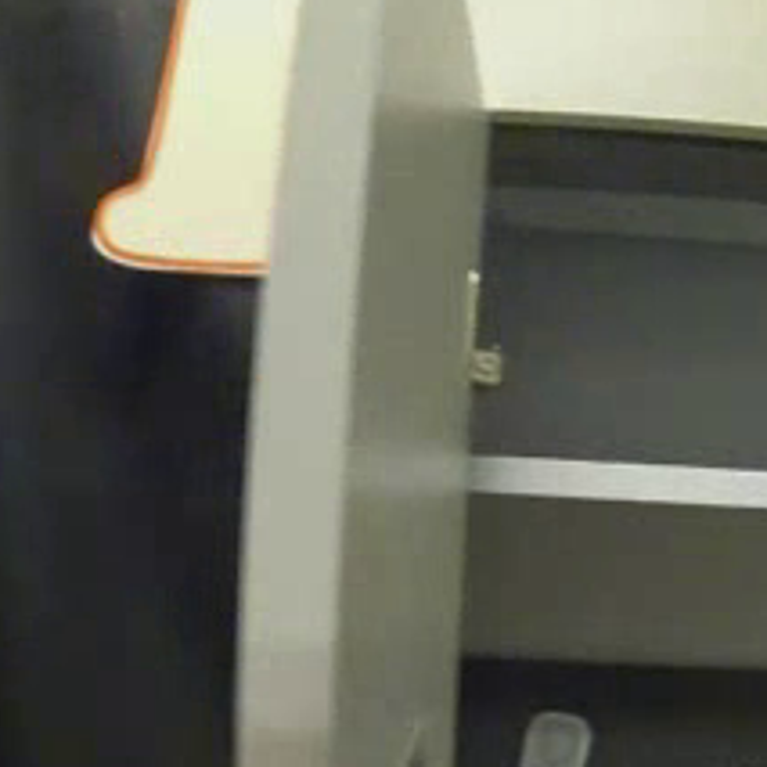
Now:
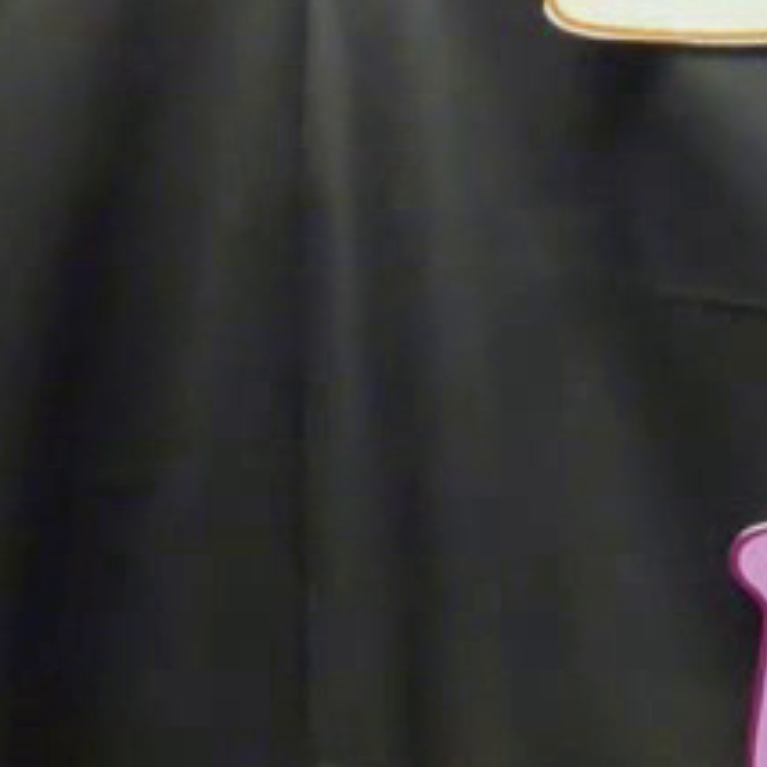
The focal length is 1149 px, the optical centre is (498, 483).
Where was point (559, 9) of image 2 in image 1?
[106, 237]
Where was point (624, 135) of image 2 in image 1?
[166, 355]
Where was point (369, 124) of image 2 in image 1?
out of view
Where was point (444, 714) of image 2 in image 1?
out of view
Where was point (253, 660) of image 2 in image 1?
out of view
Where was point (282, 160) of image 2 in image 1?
out of view
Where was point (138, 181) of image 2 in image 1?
out of view
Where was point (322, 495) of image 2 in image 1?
out of view
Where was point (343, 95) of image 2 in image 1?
out of view
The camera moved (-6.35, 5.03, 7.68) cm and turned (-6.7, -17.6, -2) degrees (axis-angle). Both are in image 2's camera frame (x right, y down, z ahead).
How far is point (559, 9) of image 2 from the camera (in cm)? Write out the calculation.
Match in image 1: (106, 237)
Lens distortion: too large to triangulate
Depth ≈ 64.9 cm
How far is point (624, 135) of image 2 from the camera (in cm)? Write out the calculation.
Match in image 1: (166, 355)
Lens distortion: too large to triangulate
Depth ≈ 66.0 cm
